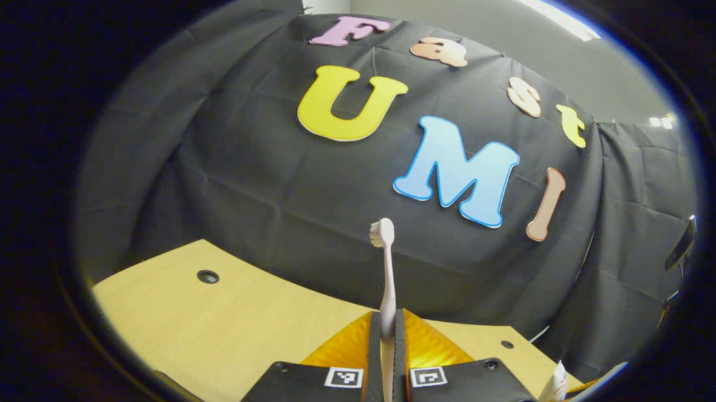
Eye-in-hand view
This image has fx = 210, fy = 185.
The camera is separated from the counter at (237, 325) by 11.7 inches.
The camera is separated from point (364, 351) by 3.0 inches.
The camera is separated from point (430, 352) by 2.8 inches.
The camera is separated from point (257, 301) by 16.3 inches.
